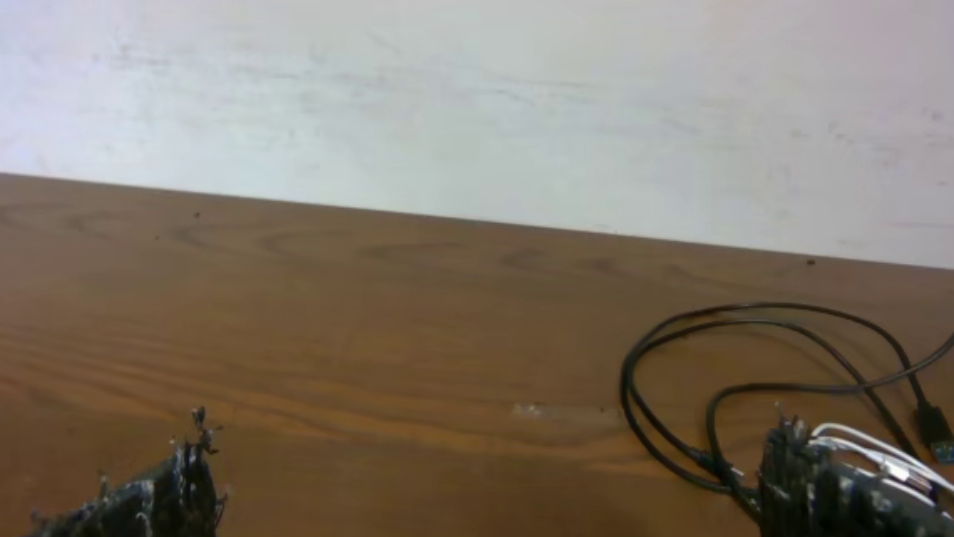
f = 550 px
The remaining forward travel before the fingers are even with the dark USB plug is 21.6 cm.
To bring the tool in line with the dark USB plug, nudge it right.
